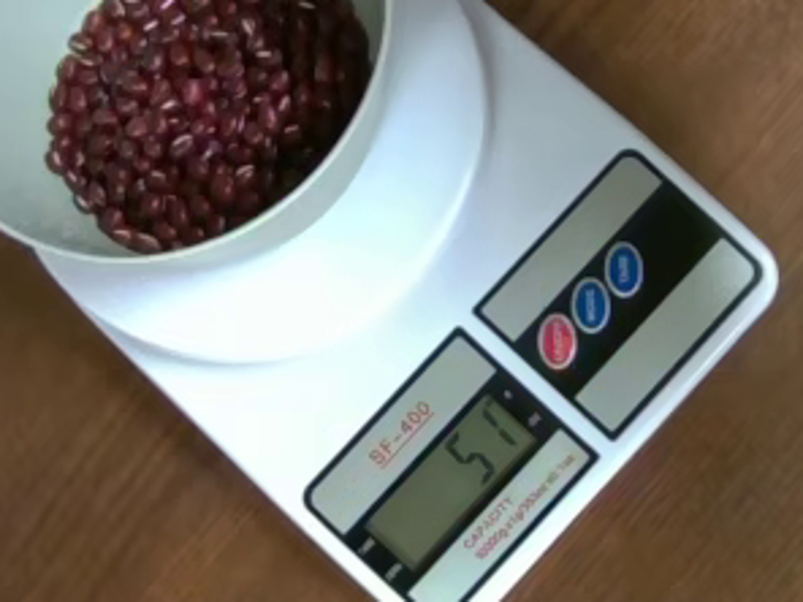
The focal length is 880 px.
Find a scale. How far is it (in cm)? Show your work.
Location: (432, 367)
Opposite edges: (237, 462), (587, 92)
Span in the image = sqrt((587 - 237)**2 + (462 - 92)**2) = 509 px
Actual span ~ 15.0 cm
Depth = focal length * actual span / span in the image = 880 * 15.0 / 509 = 25.9 cm
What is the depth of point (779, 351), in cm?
27.0
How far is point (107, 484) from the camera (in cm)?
28.1
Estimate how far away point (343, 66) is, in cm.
23.7
